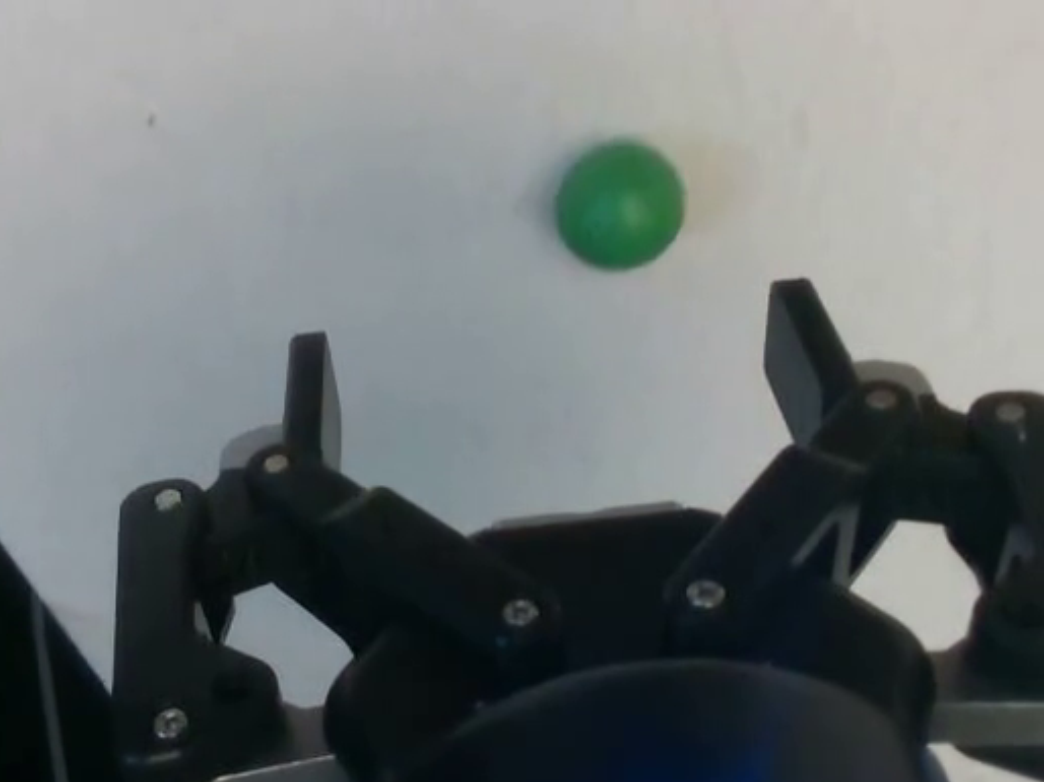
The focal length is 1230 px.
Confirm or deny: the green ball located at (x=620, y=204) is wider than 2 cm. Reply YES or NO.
YES
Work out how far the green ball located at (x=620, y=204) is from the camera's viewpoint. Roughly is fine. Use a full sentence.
The green ball located at (x=620, y=204) sits 41 cm from the camera.
